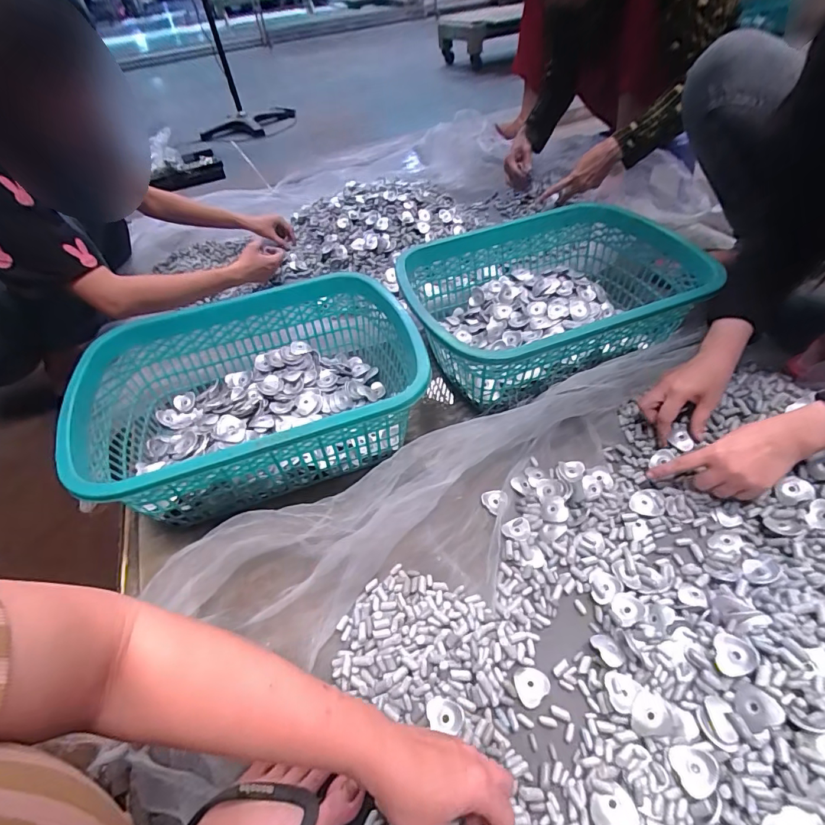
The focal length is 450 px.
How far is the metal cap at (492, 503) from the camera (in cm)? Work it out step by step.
Edges: (480, 501), (507, 501)
True size: about 3.7 cm
Size in the image = 507 - 480 = 27 px
Depth = focal length * true size / size in the image = 450 * 3.7 / 27 = 61.7 cm
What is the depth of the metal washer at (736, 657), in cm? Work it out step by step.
Edges: (731, 634), (731, 678)
True size: about 4.2 cm
Size in the image = 678 - 634 = 44 px
Depth = focal length * true size / size in the image = 450 * 4.2 / 44 = 43.0 cm
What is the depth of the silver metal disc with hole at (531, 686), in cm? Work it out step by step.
Edges: (530, 667), (530, 709)
True size: about 4.4 cm
Size in the image = 709 - 667 = 42 px
Depth = focal length * true size / size in the image = 450 * 4.4 / 42 = 47.1 cm
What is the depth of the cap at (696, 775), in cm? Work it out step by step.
Edges: (694, 745), (694, 799)
True size: about 4.7 cm
Size in the image = 799 - 745 = 54 px
Depth = focal length * true size / size in the image = 450 * 4.7 / 54 = 39.2 cm
